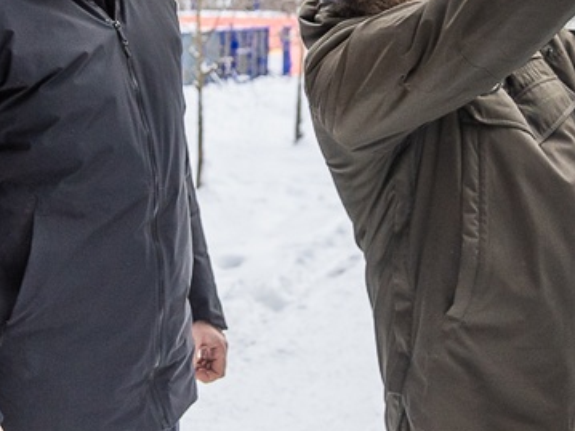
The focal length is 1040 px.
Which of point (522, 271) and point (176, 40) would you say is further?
point (176, 40)

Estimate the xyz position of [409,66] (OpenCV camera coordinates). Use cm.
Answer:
(21, -25, 173)

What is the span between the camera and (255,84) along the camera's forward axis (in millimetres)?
19069

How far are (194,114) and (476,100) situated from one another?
12848mm

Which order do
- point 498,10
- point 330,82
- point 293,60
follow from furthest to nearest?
1. point 293,60
2. point 330,82
3. point 498,10

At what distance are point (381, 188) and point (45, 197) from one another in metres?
0.66

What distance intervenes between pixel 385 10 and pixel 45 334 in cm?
93

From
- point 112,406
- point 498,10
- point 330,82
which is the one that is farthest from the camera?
point 112,406

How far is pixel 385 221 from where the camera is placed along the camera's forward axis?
2.10 metres

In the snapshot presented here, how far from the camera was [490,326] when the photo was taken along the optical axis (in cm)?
196

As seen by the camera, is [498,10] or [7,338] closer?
[498,10]

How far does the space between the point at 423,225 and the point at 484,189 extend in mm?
148

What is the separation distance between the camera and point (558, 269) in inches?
76.7

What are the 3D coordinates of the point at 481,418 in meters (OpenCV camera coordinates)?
(0.37, 0.39, 1.99)

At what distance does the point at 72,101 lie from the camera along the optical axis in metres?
2.09

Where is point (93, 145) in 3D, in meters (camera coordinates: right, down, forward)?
(-0.38, -0.14, 2.12)

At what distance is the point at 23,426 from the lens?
7.14 feet

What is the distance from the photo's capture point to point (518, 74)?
6.69 ft

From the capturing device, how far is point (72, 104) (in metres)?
2.09

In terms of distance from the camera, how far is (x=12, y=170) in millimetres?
2072

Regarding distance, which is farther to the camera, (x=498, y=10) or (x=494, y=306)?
(x=494, y=306)

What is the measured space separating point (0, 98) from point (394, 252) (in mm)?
824
